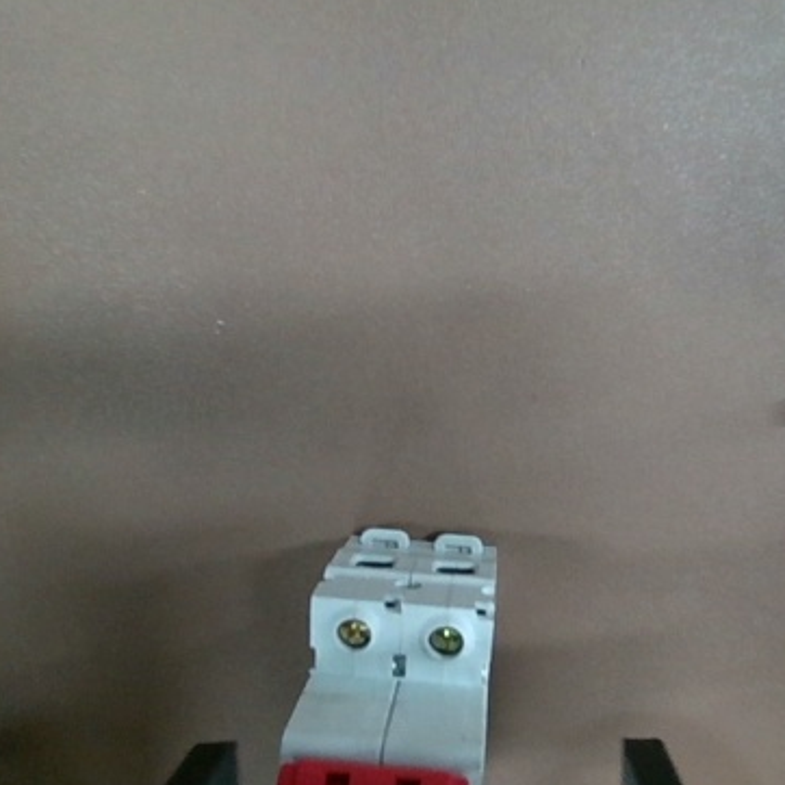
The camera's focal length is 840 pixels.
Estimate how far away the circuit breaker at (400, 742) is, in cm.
14.4
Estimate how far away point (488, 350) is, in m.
0.19
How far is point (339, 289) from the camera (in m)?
0.19
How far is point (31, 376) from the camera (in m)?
0.20
